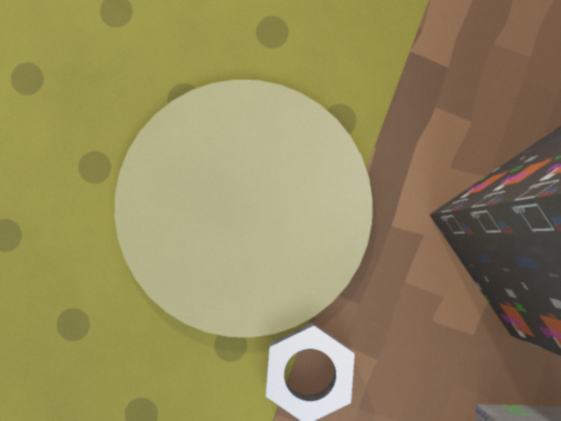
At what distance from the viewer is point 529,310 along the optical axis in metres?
0.331

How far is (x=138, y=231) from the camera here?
39.6 centimetres

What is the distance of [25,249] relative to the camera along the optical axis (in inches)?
15.76

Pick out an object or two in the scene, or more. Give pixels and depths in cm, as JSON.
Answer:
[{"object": "coaster", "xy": [243, 208], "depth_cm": 39.7}]

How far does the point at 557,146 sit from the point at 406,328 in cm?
10.7

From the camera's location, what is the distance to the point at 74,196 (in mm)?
401

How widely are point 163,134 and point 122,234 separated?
0.042 meters

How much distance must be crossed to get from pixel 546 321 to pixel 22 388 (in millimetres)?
206

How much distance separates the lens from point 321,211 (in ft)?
1.303

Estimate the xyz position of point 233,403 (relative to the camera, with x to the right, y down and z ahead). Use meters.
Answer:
(-0.019, 0.076, 0.399)

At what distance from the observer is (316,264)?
39.7 cm

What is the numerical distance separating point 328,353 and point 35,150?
0.461 ft

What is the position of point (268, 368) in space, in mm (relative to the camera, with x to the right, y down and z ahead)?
(-4, 60, 382)

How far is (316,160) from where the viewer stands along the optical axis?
39.8 cm

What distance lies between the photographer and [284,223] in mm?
397
